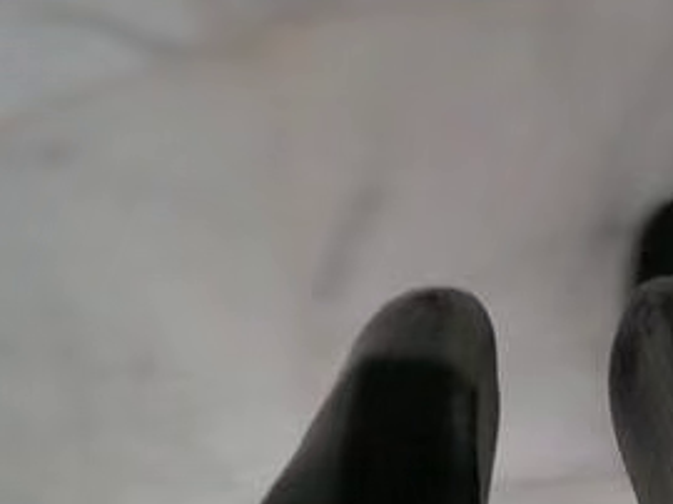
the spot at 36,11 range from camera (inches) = 31.9
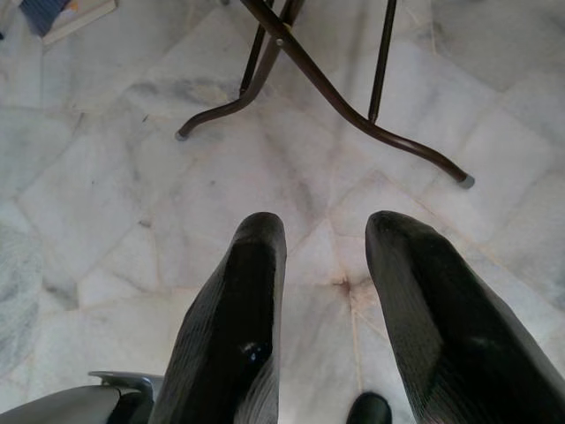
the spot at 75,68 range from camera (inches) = 40.4
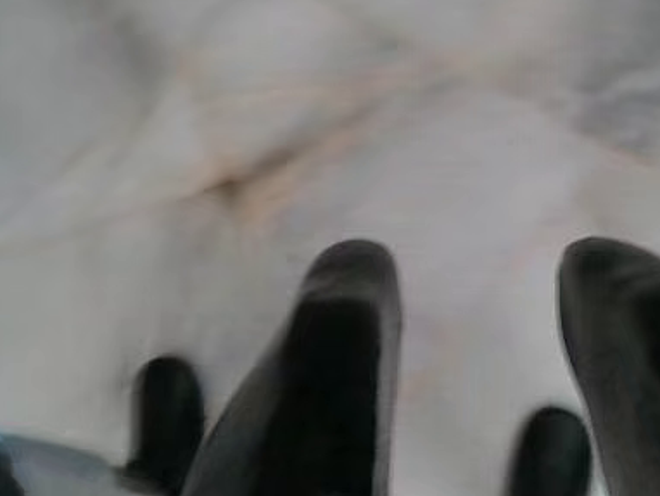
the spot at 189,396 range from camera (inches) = 26.0
